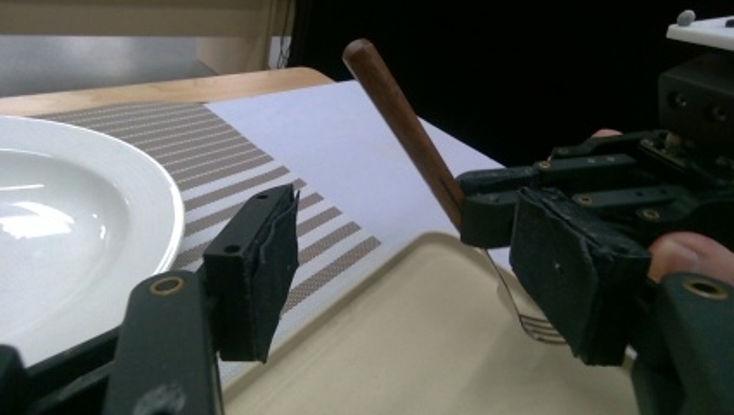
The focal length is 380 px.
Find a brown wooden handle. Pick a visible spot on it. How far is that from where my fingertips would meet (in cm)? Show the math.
Where the fingertips would meet: at (400, 214), depth ≈ 11.2 cm
Brown wooden handle: at (360, 56), depth ≈ 12.8 cm
Forward = object depth - fingertip depth = 12.8 - 11.2 = 1.6 cm
Right of the fingertips ≈ -1.2 cm
Down from the fingertips ≈ -5.4 cm
Straight-line distance = sqrt(forward^2 + right^2 + down^2) = sqrt(1.6^2 + (-1.2)^2 + (-5.4)^2) = 5.8 cm
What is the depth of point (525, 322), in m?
0.285
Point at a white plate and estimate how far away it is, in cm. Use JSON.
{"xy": [92, 203], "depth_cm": 24.4}
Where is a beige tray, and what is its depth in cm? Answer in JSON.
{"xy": [419, 348], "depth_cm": 24.2}
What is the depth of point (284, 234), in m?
0.091
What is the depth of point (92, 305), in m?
0.180
